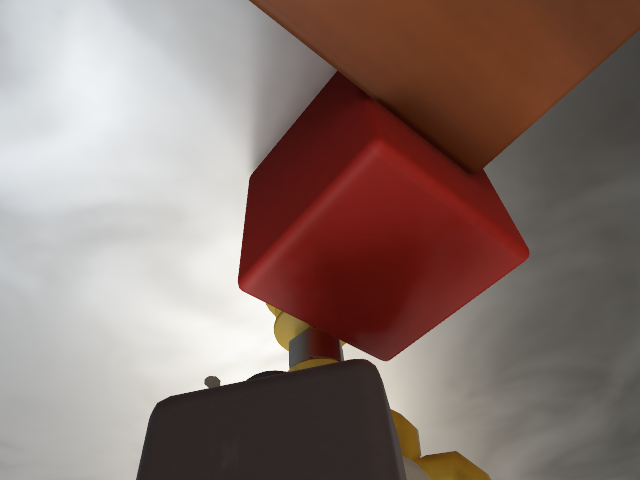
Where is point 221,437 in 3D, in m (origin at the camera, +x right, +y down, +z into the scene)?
(-0.012, 0.024, 0.061)

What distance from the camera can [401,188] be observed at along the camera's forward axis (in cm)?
8.1

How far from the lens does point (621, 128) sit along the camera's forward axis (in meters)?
0.121

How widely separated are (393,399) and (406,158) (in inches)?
5.26

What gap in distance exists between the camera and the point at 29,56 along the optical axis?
10.4 centimetres

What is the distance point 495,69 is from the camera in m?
0.085

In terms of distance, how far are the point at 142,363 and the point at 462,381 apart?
4.47 inches

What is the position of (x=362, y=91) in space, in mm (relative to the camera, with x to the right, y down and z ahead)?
(8, -27, 91)

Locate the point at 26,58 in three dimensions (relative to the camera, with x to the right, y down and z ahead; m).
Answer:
(-0.061, -0.038, 0.104)

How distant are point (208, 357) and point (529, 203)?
0.364 ft

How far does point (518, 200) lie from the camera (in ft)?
0.438

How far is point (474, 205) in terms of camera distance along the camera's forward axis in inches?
3.42

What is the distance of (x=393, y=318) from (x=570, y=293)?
0.085m

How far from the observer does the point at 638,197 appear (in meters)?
0.135

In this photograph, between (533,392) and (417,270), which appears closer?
(417,270)

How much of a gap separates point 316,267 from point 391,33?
0.135ft

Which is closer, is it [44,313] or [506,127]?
[506,127]

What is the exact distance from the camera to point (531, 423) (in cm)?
20.6

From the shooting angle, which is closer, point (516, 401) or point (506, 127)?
point (506, 127)

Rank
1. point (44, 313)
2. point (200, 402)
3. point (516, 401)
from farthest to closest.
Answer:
point (516, 401), point (44, 313), point (200, 402)

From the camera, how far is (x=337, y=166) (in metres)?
0.083

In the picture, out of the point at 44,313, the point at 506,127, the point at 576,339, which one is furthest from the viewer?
the point at 576,339
